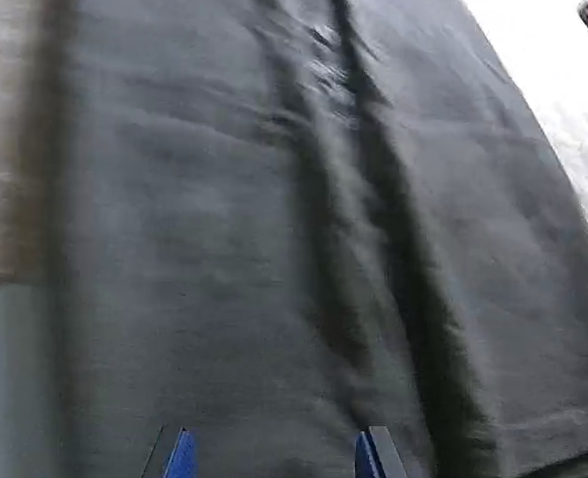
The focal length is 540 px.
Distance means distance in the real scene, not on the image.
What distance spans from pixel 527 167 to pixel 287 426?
0.660ft

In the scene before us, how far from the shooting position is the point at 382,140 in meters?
0.24

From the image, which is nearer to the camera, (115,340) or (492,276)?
(115,340)

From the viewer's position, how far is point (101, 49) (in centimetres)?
21.1

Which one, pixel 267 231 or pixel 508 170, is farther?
pixel 508 170

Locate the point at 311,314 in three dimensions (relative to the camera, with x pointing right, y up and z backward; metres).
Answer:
(0.006, -0.026, -0.187)

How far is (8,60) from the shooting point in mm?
202

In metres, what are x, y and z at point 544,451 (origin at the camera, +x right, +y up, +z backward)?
(0.100, -0.081, -0.185)

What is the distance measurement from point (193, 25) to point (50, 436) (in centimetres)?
18.7

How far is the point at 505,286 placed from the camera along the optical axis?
0.23 meters

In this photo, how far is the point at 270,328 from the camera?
0.18 meters

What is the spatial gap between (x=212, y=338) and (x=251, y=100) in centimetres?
10.8

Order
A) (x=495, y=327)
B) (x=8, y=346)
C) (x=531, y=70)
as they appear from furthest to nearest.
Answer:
(x=531, y=70), (x=495, y=327), (x=8, y=346)

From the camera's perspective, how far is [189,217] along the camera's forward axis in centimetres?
18.8

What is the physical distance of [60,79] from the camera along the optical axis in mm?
200

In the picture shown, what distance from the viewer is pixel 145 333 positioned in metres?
0.16

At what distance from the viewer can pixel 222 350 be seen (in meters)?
0.17

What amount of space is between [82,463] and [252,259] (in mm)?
90

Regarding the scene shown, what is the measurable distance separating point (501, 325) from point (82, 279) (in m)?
0.17

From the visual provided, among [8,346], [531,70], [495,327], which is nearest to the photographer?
[8,346]

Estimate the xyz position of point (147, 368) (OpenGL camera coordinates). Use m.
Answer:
(-0.044, -0.039, -0.155)

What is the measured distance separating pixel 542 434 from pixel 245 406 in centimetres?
12.3

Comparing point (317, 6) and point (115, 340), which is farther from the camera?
point (317, 6)
